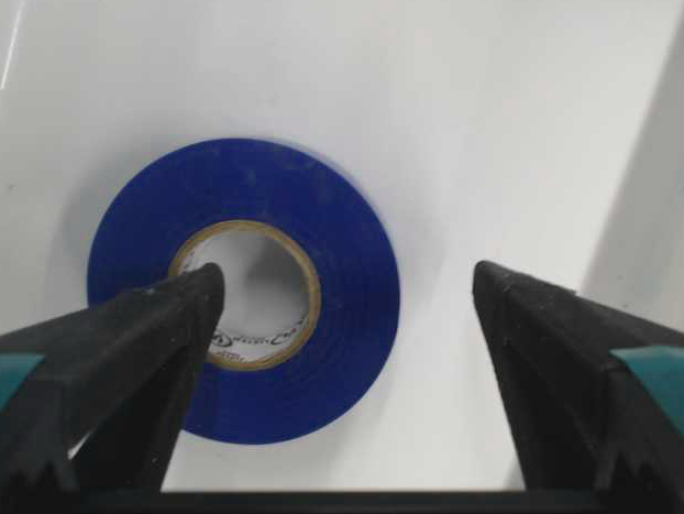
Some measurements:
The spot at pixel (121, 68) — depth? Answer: About 0.179 m from the camera.
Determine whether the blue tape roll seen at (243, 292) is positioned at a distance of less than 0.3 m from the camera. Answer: Yes.
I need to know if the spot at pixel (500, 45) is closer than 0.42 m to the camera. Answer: Yes.
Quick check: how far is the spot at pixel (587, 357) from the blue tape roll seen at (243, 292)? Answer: Roughly 0.099 m in a straight line.
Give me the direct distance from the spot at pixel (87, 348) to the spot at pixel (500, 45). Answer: About 0.126 m apart.
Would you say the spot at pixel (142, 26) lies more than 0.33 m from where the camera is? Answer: No.
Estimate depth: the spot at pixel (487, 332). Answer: The camera is 0.151 m from the spot at pixel (487, 332).
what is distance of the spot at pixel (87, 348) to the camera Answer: 0.107 m from the camera.
